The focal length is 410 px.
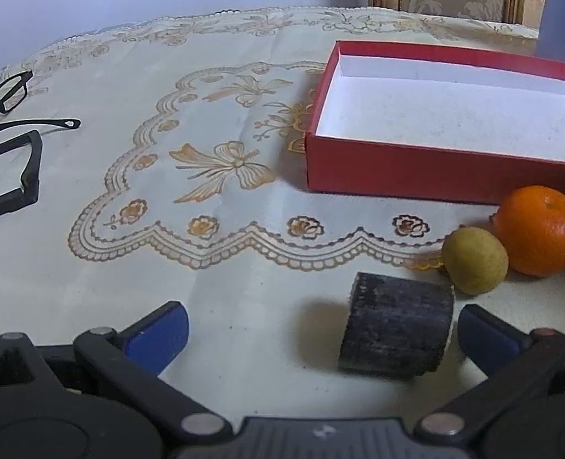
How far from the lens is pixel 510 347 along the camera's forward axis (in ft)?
0.292

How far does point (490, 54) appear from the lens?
0.304 metres

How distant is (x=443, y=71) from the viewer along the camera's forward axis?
1.050 ft

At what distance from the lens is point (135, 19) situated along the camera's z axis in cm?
84.4

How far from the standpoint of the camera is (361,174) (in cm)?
20.3

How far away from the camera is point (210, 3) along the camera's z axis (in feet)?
2.751

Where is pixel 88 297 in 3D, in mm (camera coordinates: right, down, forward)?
(-89, 31, 171)

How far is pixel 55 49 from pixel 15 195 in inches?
19.75

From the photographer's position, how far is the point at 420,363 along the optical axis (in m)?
0.118

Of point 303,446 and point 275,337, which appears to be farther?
point 275,337

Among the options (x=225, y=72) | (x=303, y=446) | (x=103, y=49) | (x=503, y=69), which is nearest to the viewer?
(x=303, y=446)

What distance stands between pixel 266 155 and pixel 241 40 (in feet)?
0.919

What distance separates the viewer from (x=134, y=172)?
0.247 meters

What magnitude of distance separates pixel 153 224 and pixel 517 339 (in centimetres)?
17.5

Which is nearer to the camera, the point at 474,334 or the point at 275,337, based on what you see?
the point at 474,334

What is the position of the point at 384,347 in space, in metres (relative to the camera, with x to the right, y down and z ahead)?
(0.030, 0.036, 0.118)

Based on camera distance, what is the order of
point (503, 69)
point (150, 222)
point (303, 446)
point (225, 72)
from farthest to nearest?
point (225, 72) > point (503, 69) > point (150, 222) > point (303, 446)

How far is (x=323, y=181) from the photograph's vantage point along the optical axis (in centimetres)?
21.2

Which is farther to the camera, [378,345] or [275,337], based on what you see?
[275,337]

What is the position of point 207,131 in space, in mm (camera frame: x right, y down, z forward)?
(-53, -68, 278)

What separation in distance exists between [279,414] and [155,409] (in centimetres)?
6.9

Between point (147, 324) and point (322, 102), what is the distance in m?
0.180

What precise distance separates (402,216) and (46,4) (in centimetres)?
103.6
